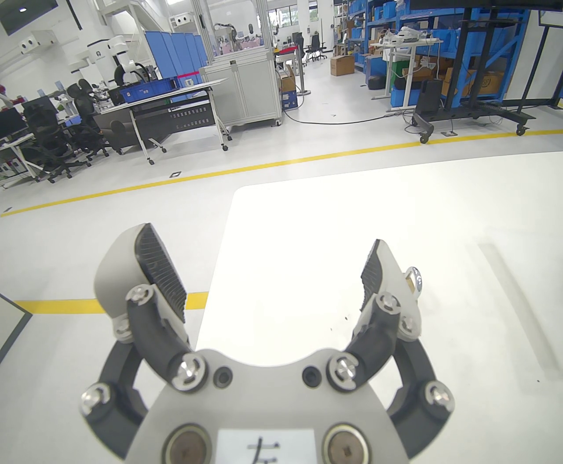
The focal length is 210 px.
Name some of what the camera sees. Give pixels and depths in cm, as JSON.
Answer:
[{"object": "padlock", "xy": [415, 281], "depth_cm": 23.6}]

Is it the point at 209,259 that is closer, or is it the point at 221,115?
the point at 209,259

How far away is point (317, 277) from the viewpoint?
32.7 centimetres

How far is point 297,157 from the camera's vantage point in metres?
2.239

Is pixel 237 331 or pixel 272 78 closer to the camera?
pixel 237 331

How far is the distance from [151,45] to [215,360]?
6825mm

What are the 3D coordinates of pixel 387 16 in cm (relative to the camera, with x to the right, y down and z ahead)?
(191.4, -364.3, 320.8)

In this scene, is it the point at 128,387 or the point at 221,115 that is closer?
the point at 128,387

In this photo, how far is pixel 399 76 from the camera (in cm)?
259.9

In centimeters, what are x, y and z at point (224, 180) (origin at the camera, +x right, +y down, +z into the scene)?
(-48.6, -52.1, 210.4)

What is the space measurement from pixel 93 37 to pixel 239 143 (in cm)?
472.4

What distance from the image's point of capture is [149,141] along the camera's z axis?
3.223 meters

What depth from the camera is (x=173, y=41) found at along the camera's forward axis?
4496 millimetres

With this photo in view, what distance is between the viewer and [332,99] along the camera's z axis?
3.570 meters

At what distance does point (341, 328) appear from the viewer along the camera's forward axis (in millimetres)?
270

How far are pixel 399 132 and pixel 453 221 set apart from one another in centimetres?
244.6

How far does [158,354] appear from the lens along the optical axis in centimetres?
6.4

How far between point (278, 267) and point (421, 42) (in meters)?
3.321
